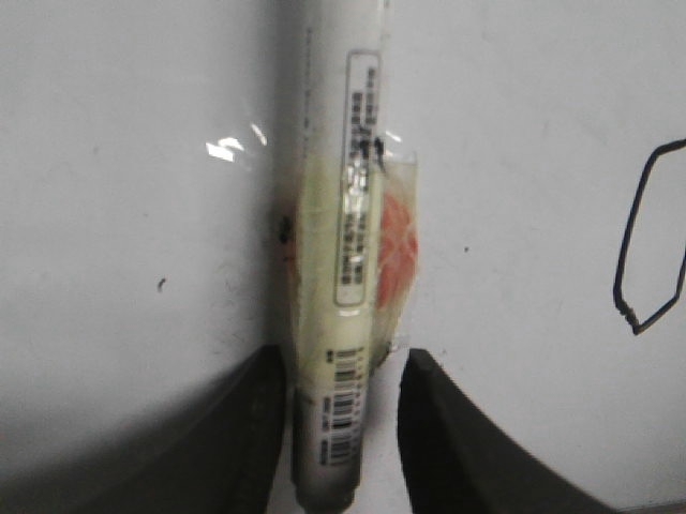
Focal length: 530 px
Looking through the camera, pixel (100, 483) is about 121 mm away.
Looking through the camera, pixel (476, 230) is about 134 mm away.
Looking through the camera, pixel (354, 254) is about 99 mm away.
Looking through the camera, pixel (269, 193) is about 116 mm away.
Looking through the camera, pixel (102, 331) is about 114 mm away.
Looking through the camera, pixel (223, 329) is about 121 mm away.
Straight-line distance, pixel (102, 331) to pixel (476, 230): 90 mm.
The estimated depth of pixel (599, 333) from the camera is 154 mm.
